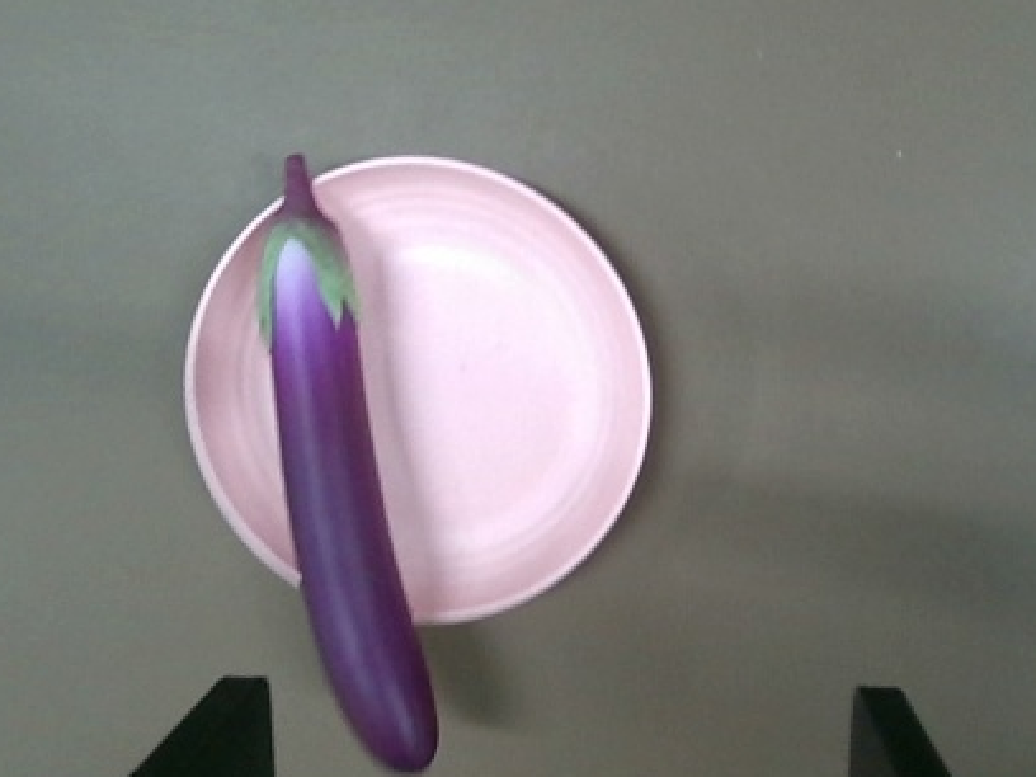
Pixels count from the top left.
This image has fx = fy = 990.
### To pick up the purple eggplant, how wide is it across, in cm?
3.6

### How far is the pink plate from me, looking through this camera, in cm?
43.0

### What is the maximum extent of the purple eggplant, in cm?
23.0

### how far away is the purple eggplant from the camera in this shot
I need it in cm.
38.8

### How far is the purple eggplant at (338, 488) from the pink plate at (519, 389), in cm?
8.8

